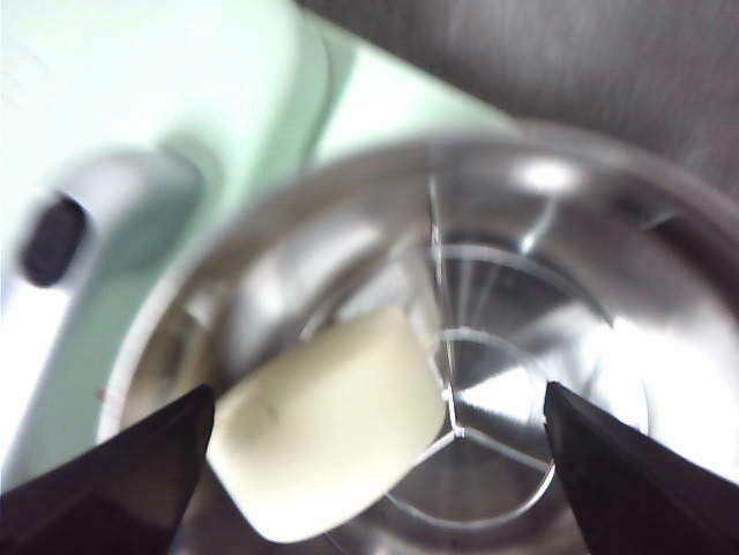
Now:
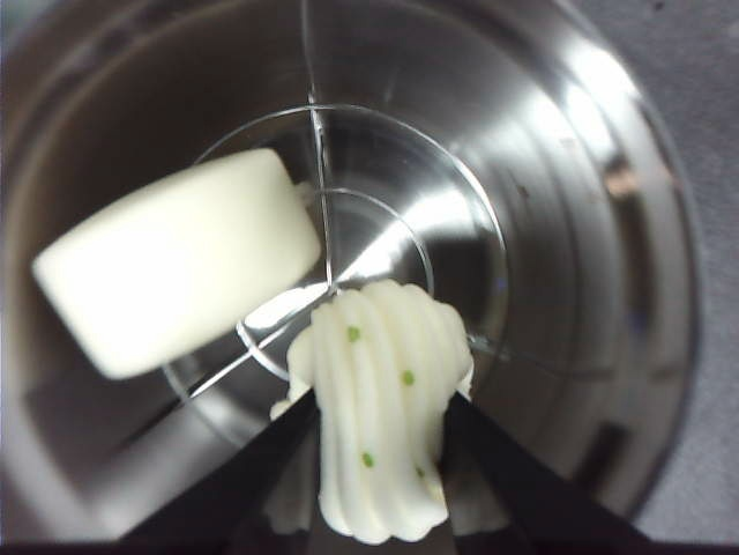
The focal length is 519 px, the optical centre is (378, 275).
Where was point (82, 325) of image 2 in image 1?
[233, 492]
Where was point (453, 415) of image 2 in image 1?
on the gripper
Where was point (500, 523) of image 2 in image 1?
on the gripper
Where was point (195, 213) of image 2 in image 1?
[332, 402]
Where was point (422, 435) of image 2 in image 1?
out of view
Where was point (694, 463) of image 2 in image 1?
out of view
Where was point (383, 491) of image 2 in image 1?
out of view
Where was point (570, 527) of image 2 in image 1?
on the gripper
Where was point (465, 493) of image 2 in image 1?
on the gripper
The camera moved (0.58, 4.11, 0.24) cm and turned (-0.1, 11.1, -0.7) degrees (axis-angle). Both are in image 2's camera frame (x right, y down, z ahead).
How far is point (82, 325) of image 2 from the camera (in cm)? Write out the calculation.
Same point in image 1: (233, 492)
Lens distortion: small
Corrected for the turn = (233, 492) rotated by (0.1, -11.1, 0.7) degrees = (114, 505)
Parallax in y = 505 - 325 = 180 px
Pixels from centre = 505 - 275 = 230 px
Depth = (focal length * move down - pixels from centre * move ahead) / parallax = (519 * 4.11 - 230 * 0.24) / 180 = (2133.09 - 55.2) / 180 = 2077.89 / 180 = 11.5 cm
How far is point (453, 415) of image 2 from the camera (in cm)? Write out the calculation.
Same point in image 1: it moves with the camera, so can't triangulate
Estimated depth: about 10.4 cm
